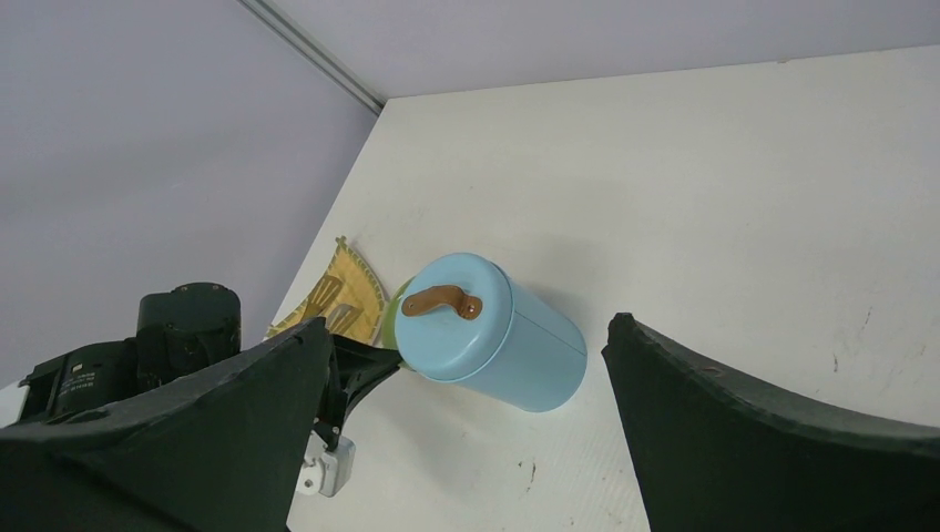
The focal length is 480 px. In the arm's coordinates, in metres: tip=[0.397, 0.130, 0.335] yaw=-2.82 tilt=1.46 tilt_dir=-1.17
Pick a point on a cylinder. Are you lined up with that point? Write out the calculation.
Cylinder: pixel (499, 333)
Where the gripper would land if lowered vertically: (719, 465)
Gap right in the image ≈ -0.100 m
Gap up in the image ≈ 0.086 m
Image right, in the arm's axes = (cos(yaw), sin(yaw)) = (cos(-2.82), sin(-2.82)) = (-0.949, -0.316)
Image up, in the arm's axes = (-sin(yaw), cos(yaw)) = (0.316, -0.949)
Move = gap right × image right + gap up × image up = -0.100 × (-0.949, -0.316) + 0.086 × (0.316, -0.949) = (0.122, -0.050) m
Goal = tip + move = (0.397, 0.130) + (0.122, -0.050) = (0.519, 0.080) m
Distance to move = √(0.122² + (-0.050)²) = 0.132 m
Lined up (within 0.02 m)? 0.132 ≥ 0.02, so no
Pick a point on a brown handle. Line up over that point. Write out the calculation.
Brown handle: pixel (441, 300)
Where the gripper would land if lowered vertically: (719, 465)
Gap right in the image ≈ -0.131 m
Gap up in the image ≈ 0.110 m
Image right, in the arm's axes = (cos(yaw), sin(yaw)) = (cos(-2.82), sin(-2.82)) = (-0.949, -0.316)
Image up, in the arm's axes = (-sin(yaw), cos(yaw)) = (0.316, -0.949)
Move = gap right × image right + gap up × image up = -0.131 × (-0.949, -0.316) + 0.110 × (0.316, -0.949) = (0.159, -0.063) m
Goal = tip + move = (0.397, 0.130) + (0.159, -0.063) = (0.556, 0.067) m
Distance to move = √(0.159² + (-0.063)²) = 0.171 m
Lined up before moving (within 0.02 m)? 0.171 ≥ 0.02, so no
